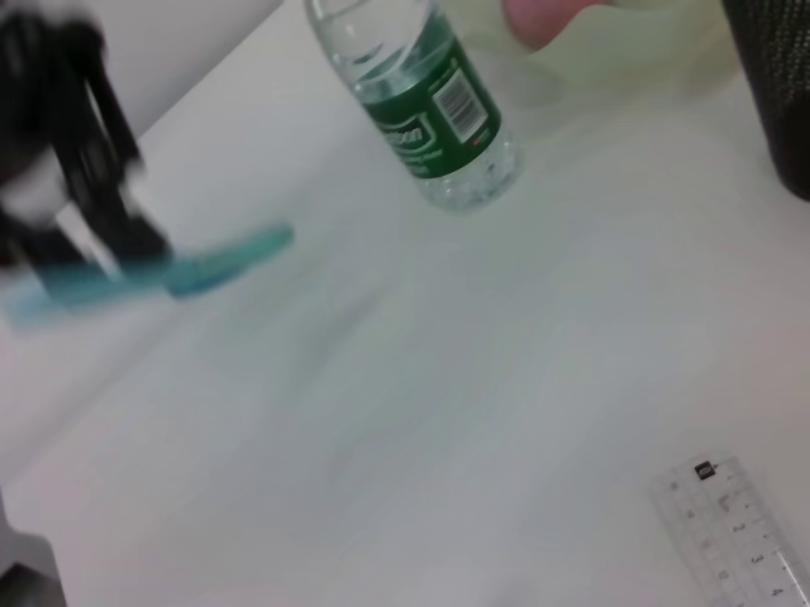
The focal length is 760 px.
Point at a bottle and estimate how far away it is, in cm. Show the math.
Pixel: (395, 51)
Edges: (371, 118), (465, 56)
Span in the image = sqrt((465 - 371)^2 + (118 - 56)^2) = 113 px
Actual span: about 5.5 cm
Depth = focal length * actual span / span in the image = 760 * 5.5 / 113 = 37.0 cm
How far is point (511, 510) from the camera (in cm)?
28.9
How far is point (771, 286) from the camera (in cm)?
29.2
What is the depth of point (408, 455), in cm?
33.3
